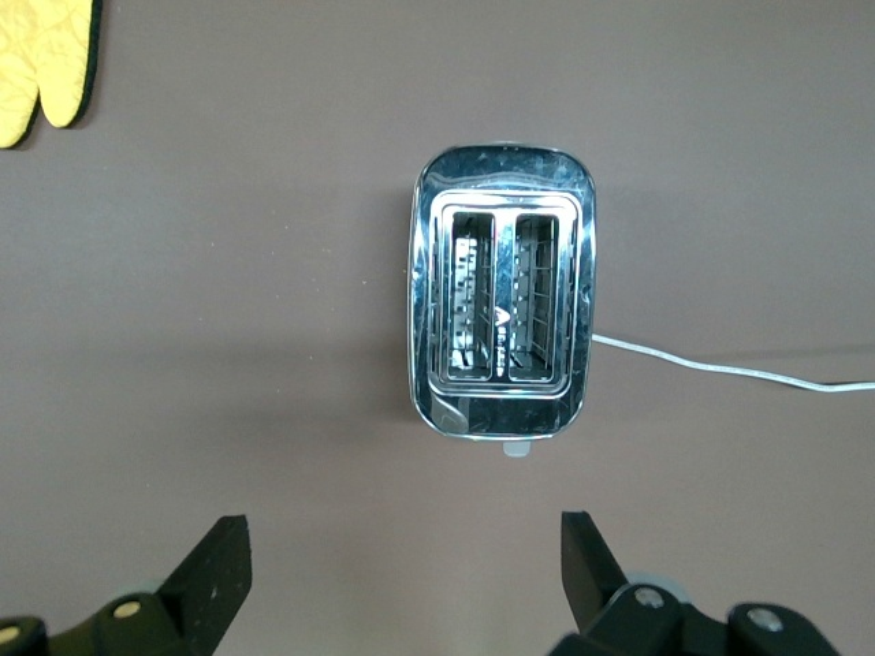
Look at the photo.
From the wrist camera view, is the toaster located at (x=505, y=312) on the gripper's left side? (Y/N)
N
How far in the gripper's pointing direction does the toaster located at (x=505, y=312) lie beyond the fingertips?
0.284 meters
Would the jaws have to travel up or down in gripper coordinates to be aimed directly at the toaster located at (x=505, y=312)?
up
